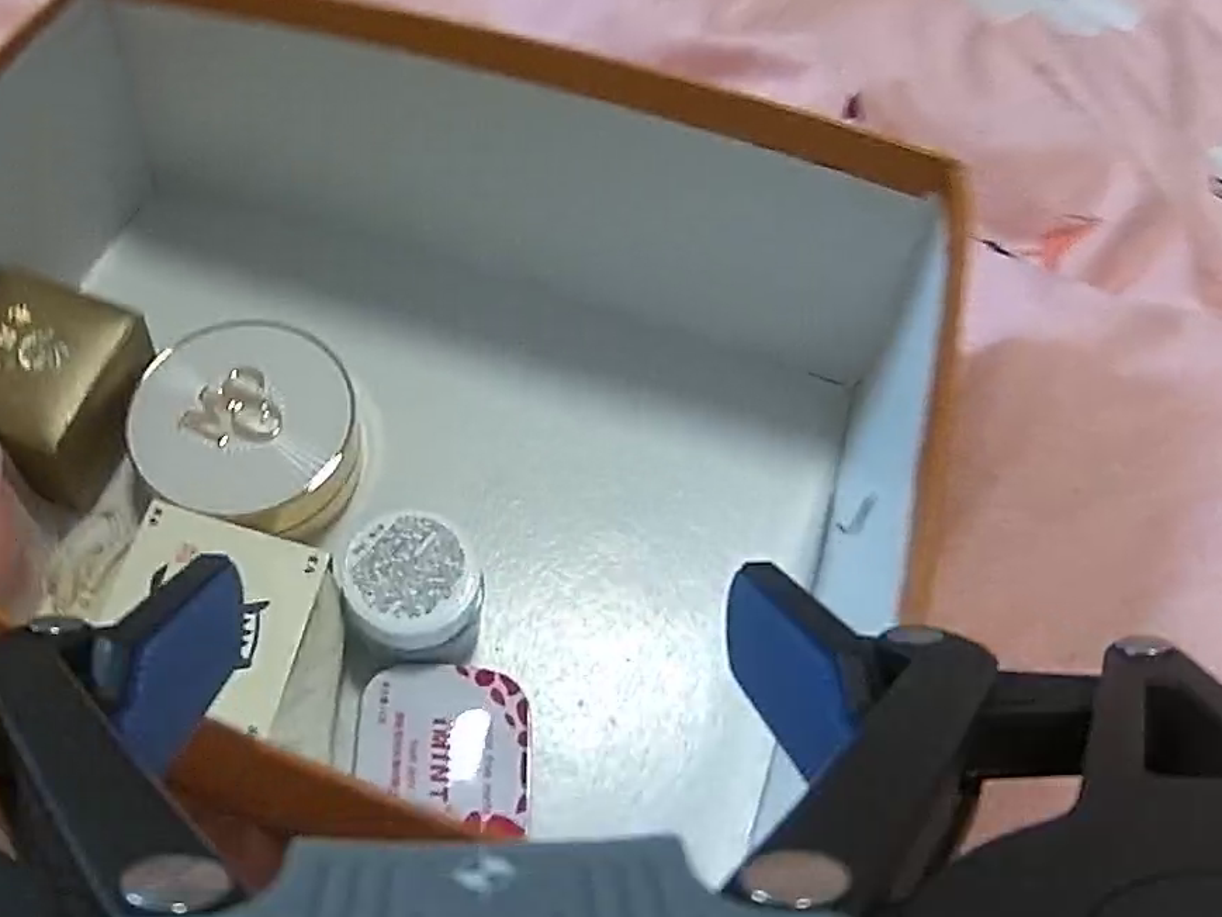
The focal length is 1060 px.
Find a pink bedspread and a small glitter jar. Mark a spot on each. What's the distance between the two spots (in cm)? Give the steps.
Pink bedspread: at (1139, 438), depth: about 27.3 cm
Small glitter jar: at (411, 578), depth: about 29.4 cm
Gap across the image: about 22.1 cm
Depth gap = 29.4 - 27.3 = 2.1 cm
Total distance = sqrt(gap across the image^2 + depth gap^2) = sqrt(22.1^2 + 2.1^2) = 22.2 cm
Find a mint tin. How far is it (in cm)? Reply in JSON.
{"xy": [446, 754], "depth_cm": 27.2}
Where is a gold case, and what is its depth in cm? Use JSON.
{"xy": [38, 374], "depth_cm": 31.5}
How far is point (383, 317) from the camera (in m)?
0.387
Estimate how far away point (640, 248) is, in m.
0.357
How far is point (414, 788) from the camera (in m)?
0.265
